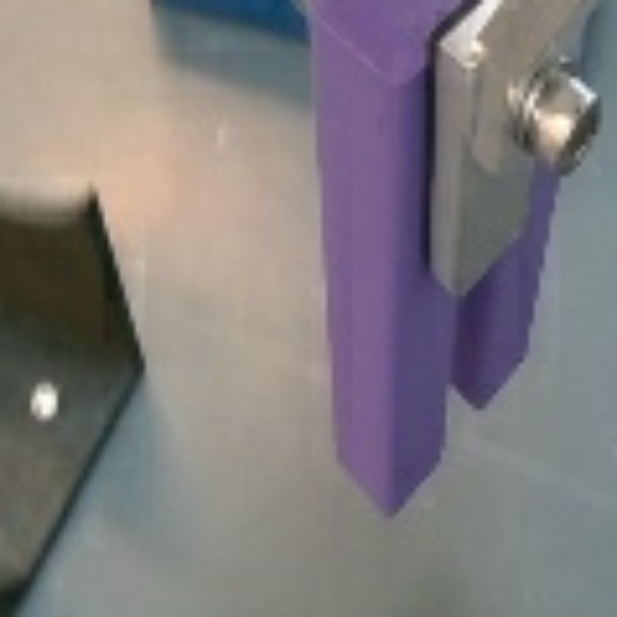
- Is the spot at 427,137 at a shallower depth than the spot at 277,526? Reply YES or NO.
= YES
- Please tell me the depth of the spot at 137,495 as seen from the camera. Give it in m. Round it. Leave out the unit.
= 0.30
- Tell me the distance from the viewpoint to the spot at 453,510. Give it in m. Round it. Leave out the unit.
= 0.29
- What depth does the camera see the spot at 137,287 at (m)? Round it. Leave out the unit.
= 0.35
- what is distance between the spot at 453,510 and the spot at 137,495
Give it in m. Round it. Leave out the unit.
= 0.12
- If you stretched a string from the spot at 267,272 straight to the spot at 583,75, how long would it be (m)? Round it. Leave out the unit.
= 0.18
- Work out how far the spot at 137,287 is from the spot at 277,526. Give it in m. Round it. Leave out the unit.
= 0.11
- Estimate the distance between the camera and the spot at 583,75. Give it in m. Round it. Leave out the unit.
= 0.40
